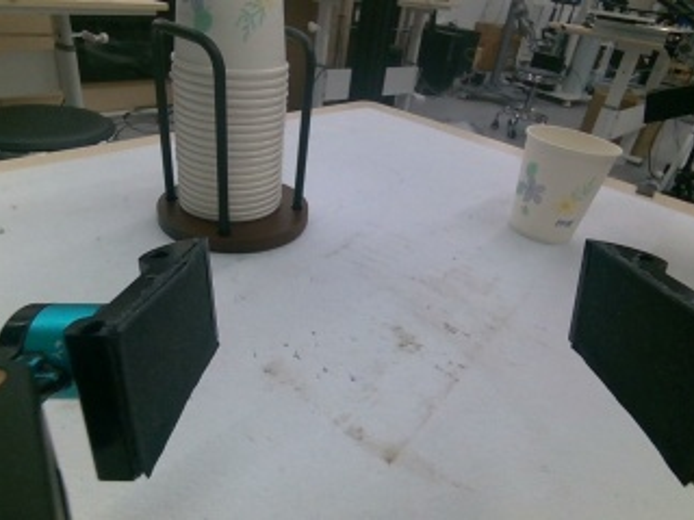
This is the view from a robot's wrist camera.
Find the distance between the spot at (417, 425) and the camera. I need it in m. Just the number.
0.209
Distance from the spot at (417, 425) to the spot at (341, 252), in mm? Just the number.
148
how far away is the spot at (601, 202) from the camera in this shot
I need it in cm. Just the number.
49.6
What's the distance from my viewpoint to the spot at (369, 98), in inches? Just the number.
60.8
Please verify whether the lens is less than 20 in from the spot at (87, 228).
Yes
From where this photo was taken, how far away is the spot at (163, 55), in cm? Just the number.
28.3
